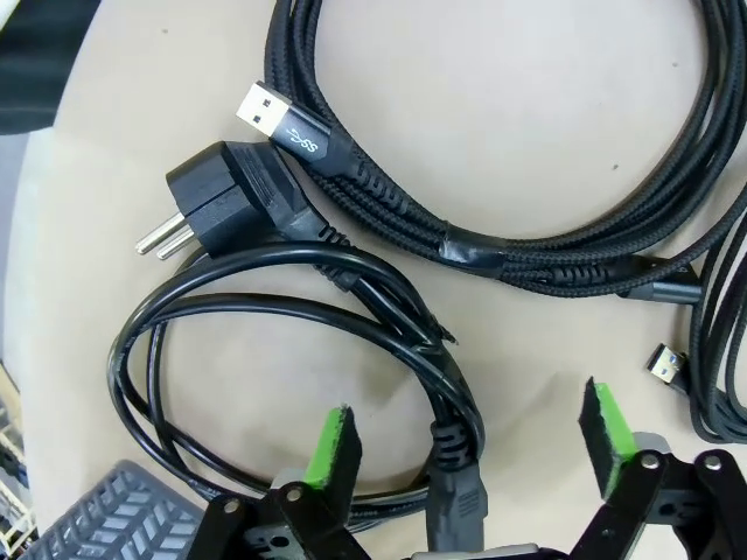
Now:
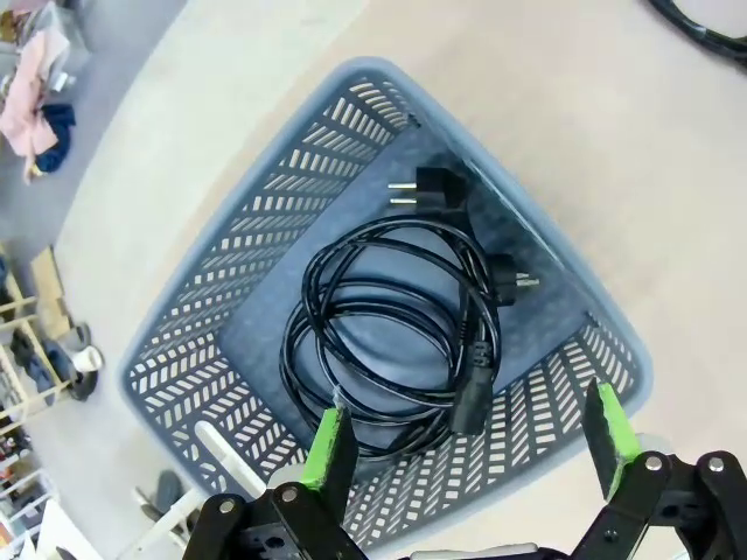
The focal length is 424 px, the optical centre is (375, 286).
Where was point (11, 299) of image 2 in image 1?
out of view
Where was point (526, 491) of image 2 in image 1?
out of view
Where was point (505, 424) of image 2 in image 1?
out of view
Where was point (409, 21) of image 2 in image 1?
[55, 337]
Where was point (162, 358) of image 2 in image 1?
out of view
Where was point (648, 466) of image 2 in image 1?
on the gripper
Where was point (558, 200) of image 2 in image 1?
hidden
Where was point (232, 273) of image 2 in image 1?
out of view
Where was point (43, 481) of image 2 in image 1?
out of view
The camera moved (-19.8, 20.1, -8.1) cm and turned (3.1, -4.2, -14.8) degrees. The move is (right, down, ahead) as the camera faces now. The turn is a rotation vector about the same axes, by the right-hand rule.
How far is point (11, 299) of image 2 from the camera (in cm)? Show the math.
Same point in image 1: out of view, so can't triangulate
Depth: about 200.3 cm
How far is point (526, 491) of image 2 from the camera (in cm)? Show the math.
Same point in image 1: out of view, so can't triangulate
Depth: about 33.9 cm
